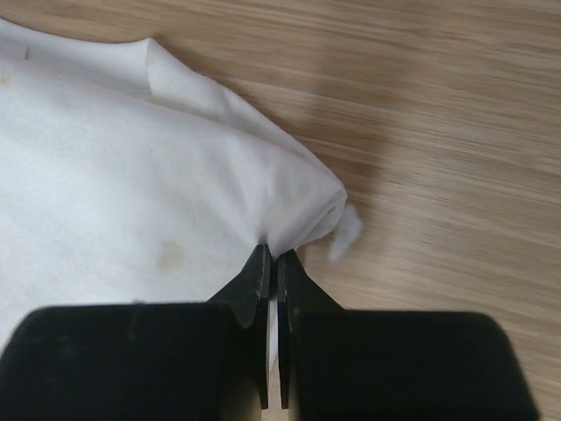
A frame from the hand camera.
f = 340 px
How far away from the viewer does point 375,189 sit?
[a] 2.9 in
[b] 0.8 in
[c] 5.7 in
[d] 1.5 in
c
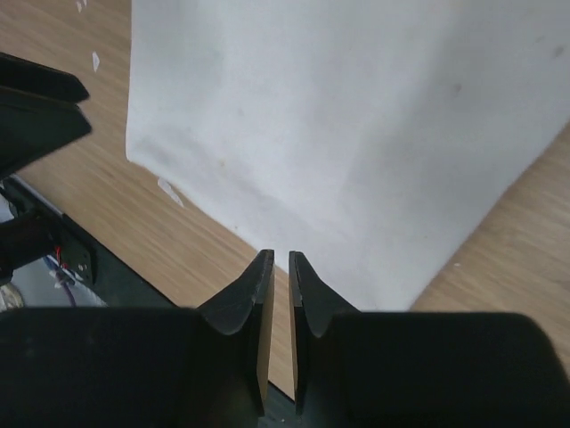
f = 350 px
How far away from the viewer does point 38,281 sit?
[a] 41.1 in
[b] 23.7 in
b
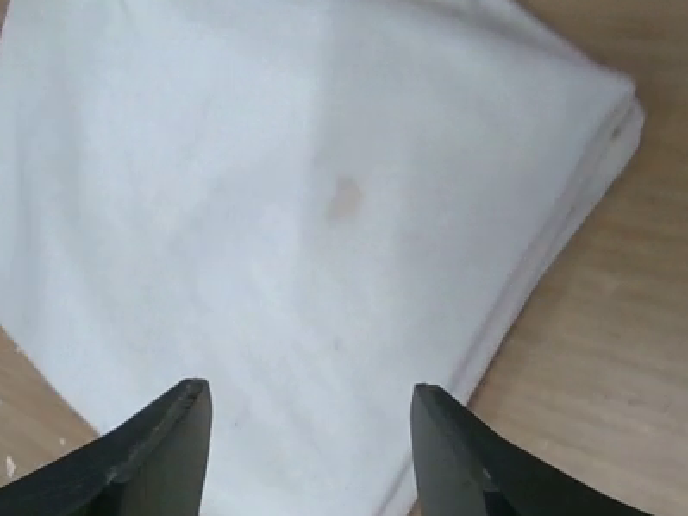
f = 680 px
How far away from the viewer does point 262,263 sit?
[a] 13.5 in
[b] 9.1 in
b
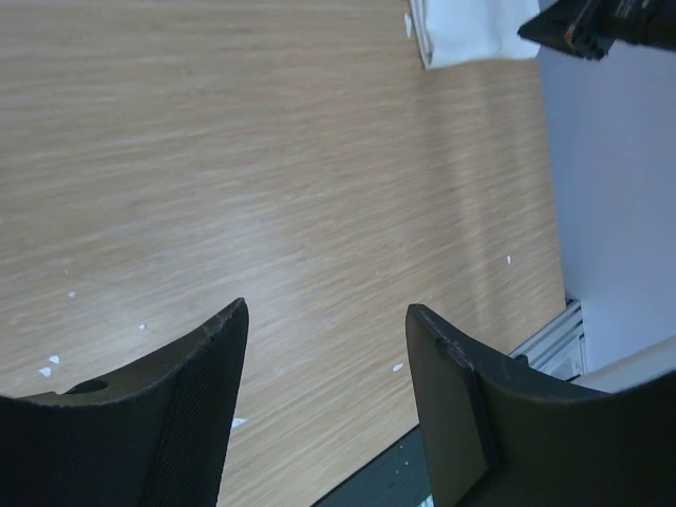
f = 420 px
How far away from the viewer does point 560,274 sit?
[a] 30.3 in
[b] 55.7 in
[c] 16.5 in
a
